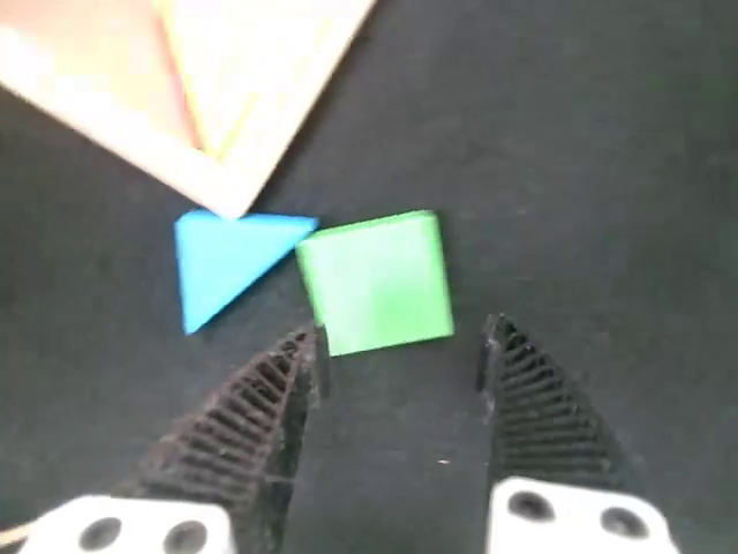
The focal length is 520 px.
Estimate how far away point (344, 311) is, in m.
0.143
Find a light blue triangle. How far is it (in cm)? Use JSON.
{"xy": [225, 263], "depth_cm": 13.7}
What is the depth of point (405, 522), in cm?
18.1
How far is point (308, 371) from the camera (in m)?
0.118
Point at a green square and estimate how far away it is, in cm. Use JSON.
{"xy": [375, 281], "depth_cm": 14.1}
